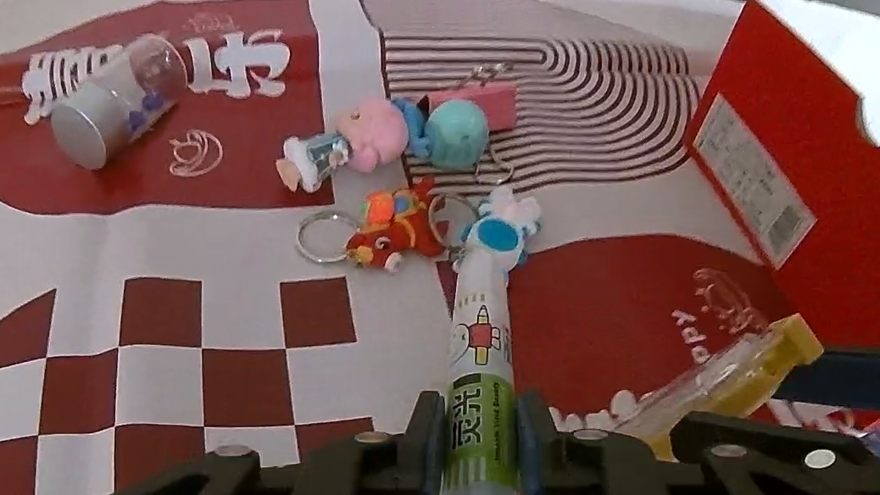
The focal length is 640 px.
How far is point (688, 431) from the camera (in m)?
0.145
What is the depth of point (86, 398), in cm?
18.9
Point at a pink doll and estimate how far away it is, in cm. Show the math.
Location: (370, 135)
Endpoints: (281, 177), (403, 120)
Apparent size = sqrt((403 - 281)^2 + (177 - 120)^2) = 135 px
Real size ≈ 6.1 cm
Depth = focal length * real size / apparent size = 640 * 6.1 / 135 = 28.9 cm
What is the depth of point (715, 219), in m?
0.325
